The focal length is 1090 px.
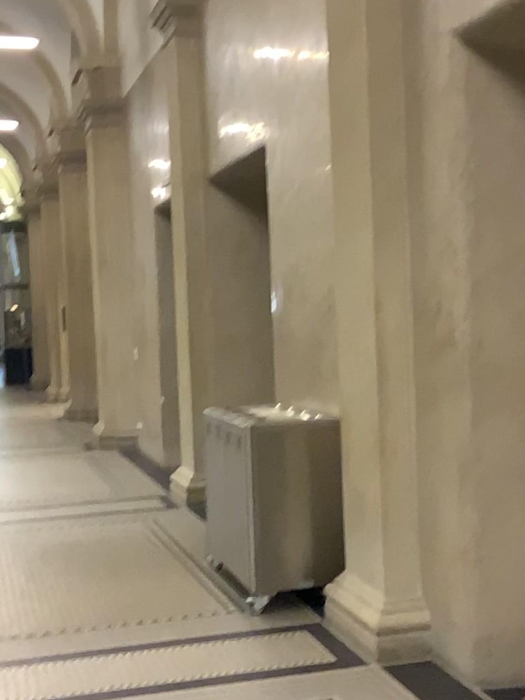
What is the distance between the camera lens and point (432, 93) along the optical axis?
180 inches

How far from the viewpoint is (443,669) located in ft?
15.4

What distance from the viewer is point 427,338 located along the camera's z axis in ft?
15.3

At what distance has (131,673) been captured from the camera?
4763 mm

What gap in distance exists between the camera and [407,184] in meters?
4.87

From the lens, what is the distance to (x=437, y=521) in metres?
4.63

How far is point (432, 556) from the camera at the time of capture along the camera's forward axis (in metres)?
4.69
